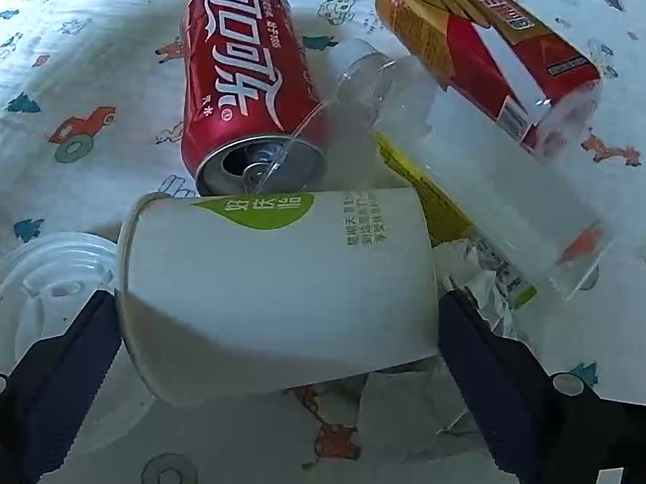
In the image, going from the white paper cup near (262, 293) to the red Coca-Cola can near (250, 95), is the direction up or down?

Up.

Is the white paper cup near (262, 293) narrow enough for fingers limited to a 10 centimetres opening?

Yep.

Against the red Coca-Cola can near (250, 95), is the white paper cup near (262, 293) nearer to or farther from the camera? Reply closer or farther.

Closer.

